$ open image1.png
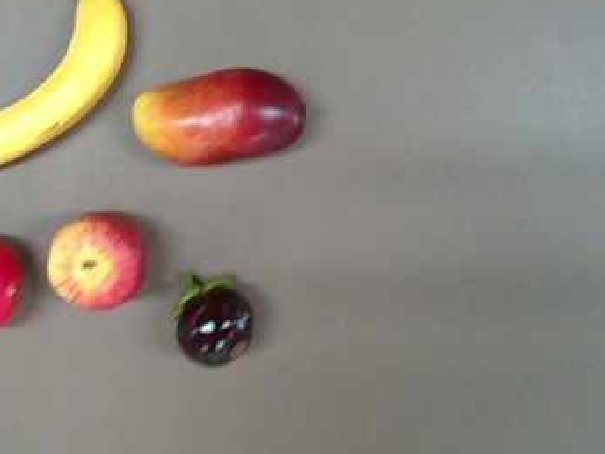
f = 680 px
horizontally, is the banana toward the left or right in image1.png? Left
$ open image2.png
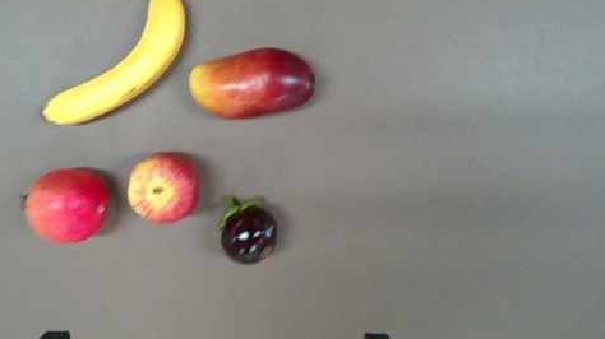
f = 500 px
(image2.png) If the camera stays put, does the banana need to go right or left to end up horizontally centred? Right
